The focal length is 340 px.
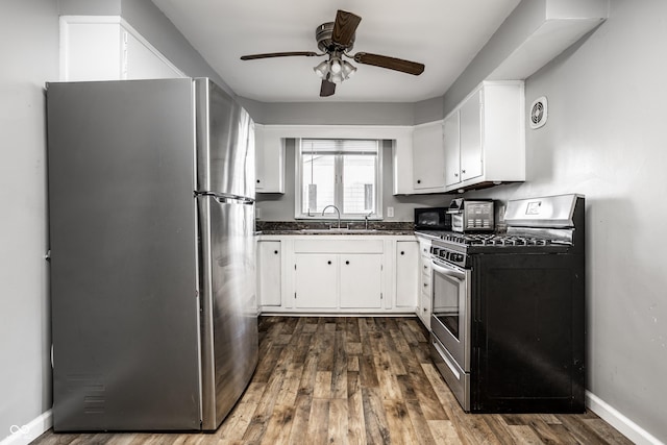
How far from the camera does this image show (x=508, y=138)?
2654mm

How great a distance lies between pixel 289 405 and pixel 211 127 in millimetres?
1526

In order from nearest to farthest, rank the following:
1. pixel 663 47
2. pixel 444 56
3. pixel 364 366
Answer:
pixel 663 47
pixel 364 366
pixel 444 56

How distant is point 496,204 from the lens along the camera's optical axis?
10.1 feet

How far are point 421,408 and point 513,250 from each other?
3.26ft

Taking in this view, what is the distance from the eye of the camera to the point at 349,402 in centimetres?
192

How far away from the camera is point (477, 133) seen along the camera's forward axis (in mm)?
2801

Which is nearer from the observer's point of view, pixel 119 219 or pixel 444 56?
pixel 119 219

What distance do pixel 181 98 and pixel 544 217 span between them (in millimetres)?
2125

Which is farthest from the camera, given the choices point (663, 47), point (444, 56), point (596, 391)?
point (444, 56)

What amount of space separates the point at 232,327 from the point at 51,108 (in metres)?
1.40

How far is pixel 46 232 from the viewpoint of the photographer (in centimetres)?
167

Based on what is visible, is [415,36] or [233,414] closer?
[233,414]

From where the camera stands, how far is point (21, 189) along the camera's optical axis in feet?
5.05

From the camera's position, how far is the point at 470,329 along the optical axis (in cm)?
184

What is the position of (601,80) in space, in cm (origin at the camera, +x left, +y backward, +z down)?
(-143, -182, -75)

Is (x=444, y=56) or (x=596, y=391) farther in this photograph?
(x=444, y=56)

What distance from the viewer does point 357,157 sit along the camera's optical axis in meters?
4.28

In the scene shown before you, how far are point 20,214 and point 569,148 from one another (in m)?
2.93

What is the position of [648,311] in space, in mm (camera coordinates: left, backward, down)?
(-1431, -1554, 402)

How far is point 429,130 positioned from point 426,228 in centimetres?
112

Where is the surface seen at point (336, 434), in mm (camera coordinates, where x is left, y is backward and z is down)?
(-12, -1641, 1014)

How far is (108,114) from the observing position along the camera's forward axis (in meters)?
1.62
